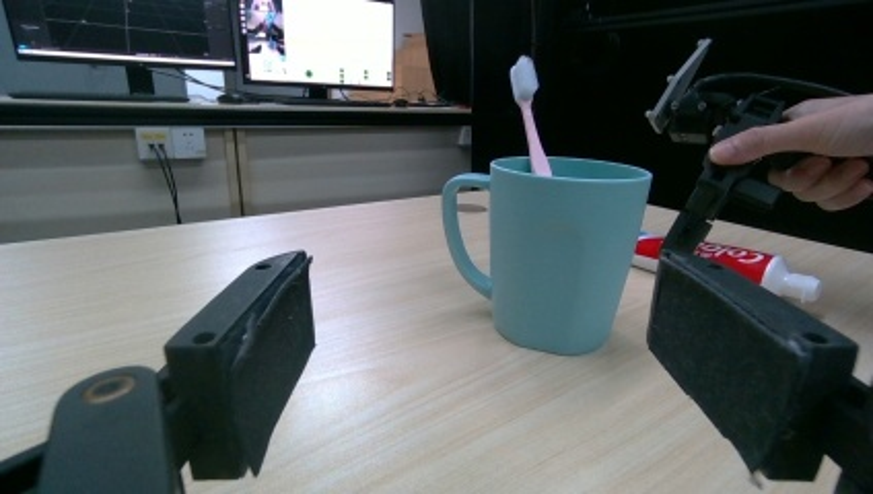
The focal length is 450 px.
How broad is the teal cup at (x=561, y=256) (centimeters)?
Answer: Best guess: 11.2 centimeters.
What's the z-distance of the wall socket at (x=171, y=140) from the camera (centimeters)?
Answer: It's roughly 126.4 centimeters from the lens.
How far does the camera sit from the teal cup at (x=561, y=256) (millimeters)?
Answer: That's 228 millimeters.
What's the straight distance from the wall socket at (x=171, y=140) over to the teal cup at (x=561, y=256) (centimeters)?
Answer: approx 135.5 centimeters
